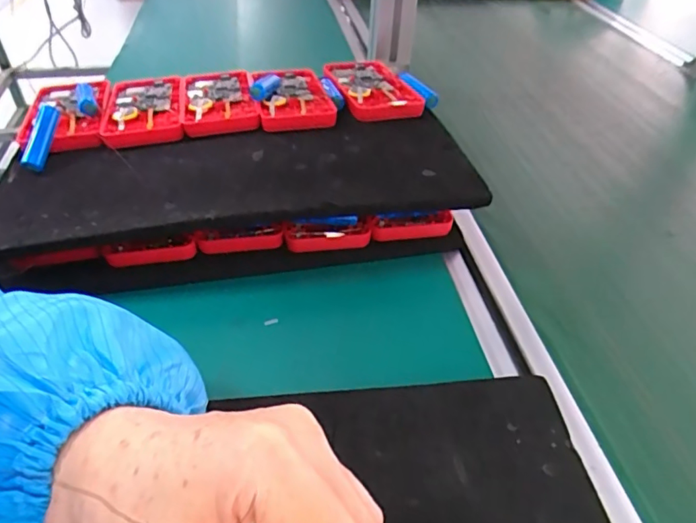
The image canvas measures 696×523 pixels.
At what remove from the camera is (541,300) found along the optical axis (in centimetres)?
38.3

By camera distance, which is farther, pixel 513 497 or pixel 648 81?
pixel 648 81

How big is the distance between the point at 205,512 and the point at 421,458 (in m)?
0.14

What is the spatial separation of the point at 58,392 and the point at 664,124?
2.082 feet

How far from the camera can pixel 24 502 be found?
0.607ft

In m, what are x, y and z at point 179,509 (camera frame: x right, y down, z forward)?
(-0.049, 0.072, 0.153)

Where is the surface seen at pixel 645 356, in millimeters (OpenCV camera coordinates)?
(192, 62, 339)

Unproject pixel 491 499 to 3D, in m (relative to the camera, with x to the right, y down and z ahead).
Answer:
(0.068, 0.112, 0.247)

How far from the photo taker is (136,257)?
0.35 m

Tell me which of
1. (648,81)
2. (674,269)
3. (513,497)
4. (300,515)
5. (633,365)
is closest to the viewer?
(300,515)

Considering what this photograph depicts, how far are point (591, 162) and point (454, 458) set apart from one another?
0.38m

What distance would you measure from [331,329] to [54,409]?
0.22m

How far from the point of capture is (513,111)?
55.6cm

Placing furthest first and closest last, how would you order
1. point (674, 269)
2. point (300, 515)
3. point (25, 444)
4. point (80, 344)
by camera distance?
point (674, 269)
point (80, 344)
point (25, 444)
point (300, 515)

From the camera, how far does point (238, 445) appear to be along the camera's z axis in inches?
6.02

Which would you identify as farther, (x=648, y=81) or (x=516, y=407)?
(x=648, y=81)

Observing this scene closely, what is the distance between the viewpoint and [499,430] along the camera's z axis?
27.3 centimetres

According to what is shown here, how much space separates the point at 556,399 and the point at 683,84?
615 millimetres

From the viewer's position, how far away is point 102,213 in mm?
338

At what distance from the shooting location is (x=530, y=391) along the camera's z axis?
11.44 inches

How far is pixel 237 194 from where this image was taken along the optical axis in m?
0.36

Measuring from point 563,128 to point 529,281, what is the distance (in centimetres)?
22.8

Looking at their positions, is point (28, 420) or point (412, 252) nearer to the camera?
point (28, 420)
